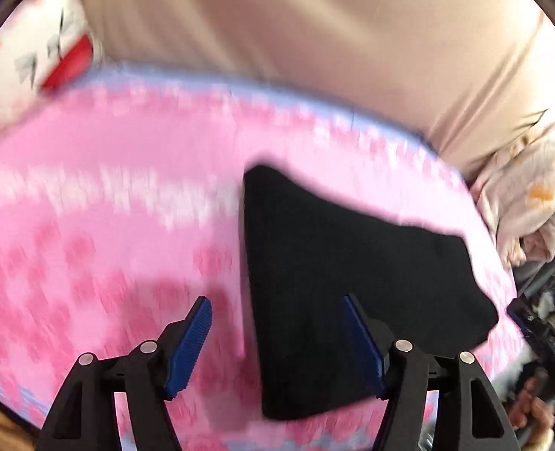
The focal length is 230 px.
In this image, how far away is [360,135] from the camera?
0.496 meters

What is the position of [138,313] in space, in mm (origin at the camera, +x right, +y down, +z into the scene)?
(-110, 68, 152)

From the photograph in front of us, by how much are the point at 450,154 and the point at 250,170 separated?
675mm

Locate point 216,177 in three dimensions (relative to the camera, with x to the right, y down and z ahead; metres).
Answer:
(-0.073, -0.057, 0.269)

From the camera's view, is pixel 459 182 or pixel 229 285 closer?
pixel 229 285

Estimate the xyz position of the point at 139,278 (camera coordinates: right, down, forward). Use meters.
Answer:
(-0.116, 0.043, 0.170)

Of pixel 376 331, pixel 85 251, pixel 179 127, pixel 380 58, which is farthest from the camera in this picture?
pixel 380 58

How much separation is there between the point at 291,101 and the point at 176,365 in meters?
0.548

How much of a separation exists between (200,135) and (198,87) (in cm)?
20.6

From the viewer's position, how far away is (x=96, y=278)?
154 mm

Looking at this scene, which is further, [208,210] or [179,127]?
[179,127]

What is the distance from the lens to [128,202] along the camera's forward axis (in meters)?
0.211

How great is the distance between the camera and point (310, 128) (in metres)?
0.434

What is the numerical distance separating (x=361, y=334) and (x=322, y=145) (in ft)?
1.234

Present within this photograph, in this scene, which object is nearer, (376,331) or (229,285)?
(376,331)

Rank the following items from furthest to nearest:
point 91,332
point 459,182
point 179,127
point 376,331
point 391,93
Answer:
point 459,182
point 391,93
point 179,127
point 91,332
point 376,331

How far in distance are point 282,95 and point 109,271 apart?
50.8 centimetres

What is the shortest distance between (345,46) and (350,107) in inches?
8.06

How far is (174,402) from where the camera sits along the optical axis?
0.392 ft

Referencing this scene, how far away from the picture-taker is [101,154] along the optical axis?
0.776 feet

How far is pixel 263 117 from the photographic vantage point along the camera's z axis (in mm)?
407

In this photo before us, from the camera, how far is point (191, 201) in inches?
9.34

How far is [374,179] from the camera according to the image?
38.8cm
